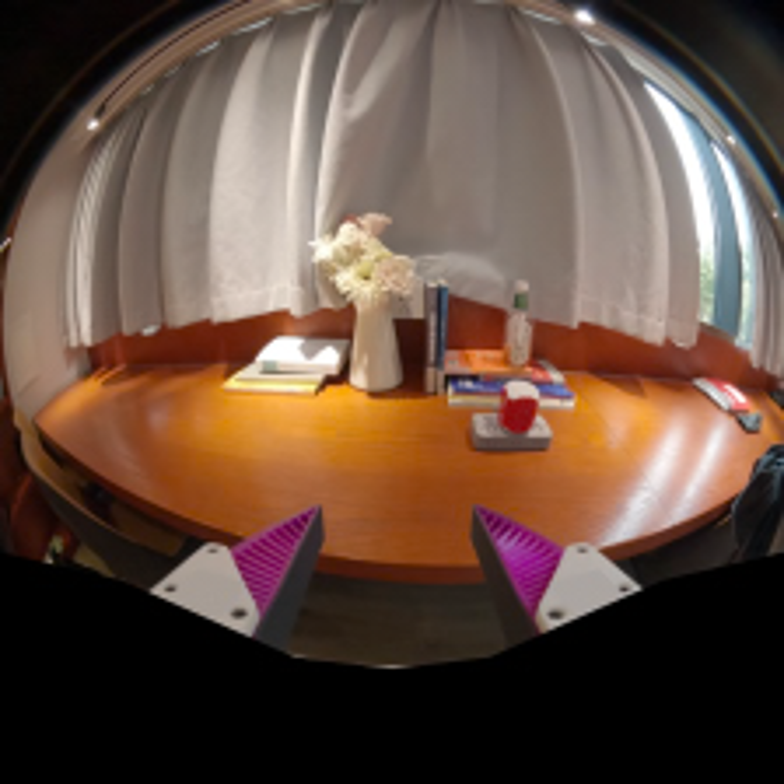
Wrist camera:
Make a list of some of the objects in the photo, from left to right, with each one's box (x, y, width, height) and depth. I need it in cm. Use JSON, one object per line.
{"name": "book", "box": [231, 364, 95, 18], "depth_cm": 76.7}
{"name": "book", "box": [256, 336, 94, 38], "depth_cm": 75.2}
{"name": "white flower bouquet", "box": [312, 214, 101, 90], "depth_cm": 57.2}
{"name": "white vase", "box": [350, 298, 52, 94], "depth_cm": 67.5}
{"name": "book", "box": [444, 350, 120, 35], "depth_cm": 71.9}
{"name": "book", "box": [448, 378, 130, 32], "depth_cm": 62.6}
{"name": "book", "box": [452, 374, 122, 25], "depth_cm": 65.8}
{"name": "gray box", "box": [472, 413, 81, 39], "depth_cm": 48.1}
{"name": "red cup", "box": [497, 382, 42, 52], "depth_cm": 45.7}
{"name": "white bottle", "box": [504, 280, 28, 88], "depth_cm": 62.3}

